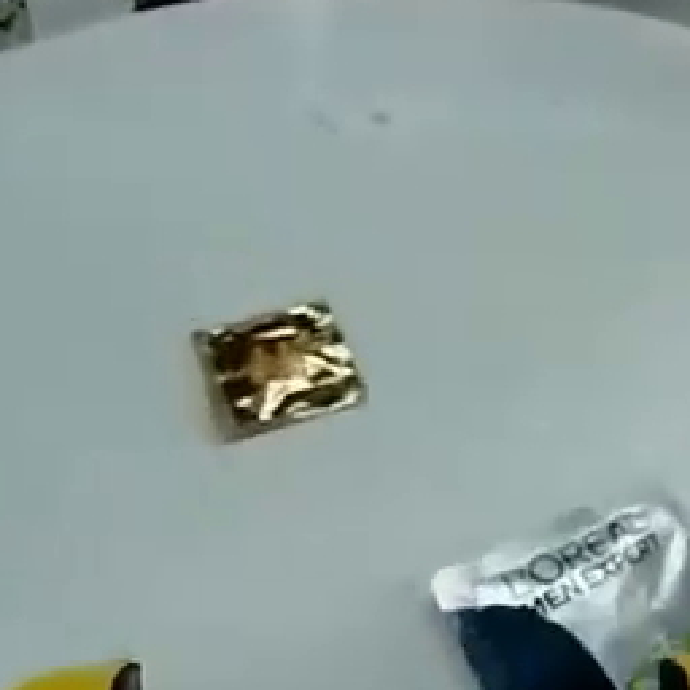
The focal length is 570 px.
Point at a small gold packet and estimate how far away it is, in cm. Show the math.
Pixel: (278, 367)
Edges: (208, 388), (345, 348)
Apparent size = sqrt((345 - 208)^2 + (388 - 348)^2) = 143 px
Physical size ≈ 6.2 cm
Distance = focal length * physical size / apparent size = 570 * 6.2 / 143 = 24.7 cm
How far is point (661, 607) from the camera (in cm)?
18.2
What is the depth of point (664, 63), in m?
0.635
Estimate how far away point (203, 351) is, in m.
0.242
